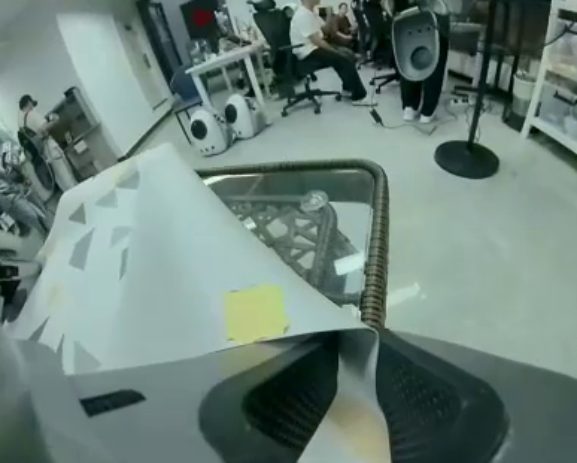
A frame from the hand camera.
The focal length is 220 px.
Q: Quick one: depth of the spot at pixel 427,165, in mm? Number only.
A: 1122
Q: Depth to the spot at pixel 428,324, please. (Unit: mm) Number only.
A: 624
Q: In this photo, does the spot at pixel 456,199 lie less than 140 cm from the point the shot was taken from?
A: yes
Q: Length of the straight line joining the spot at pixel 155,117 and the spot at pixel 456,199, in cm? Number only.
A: 513.4
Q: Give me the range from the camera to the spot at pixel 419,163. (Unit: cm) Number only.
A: 115.4
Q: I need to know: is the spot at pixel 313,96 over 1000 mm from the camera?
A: yes
